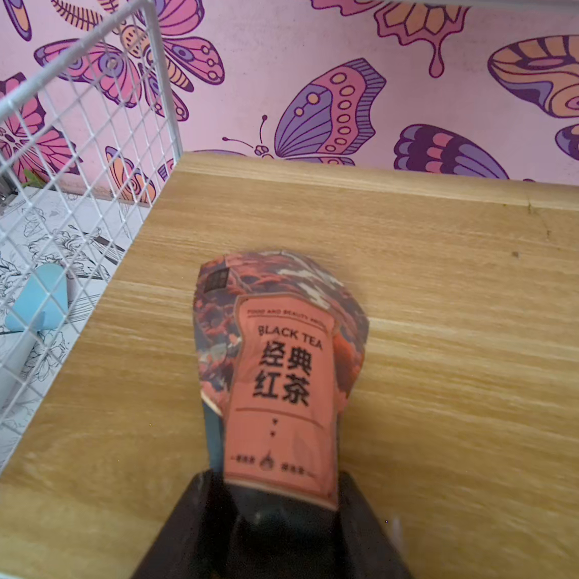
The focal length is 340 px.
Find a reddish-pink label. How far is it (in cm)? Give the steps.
Pixel: (280, 426)
Endpoints: (230, 402), (335, 402)
Apparent size = 335 − 230 = 105 px
Real size ≈ 2.6 cm
Depth = focal length × real size ÷ apparent size = 340 × 2.6 ÷ 105 = 8.4 cm
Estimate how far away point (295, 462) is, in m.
0.074
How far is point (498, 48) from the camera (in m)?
0.325
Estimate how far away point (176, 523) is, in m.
0.075
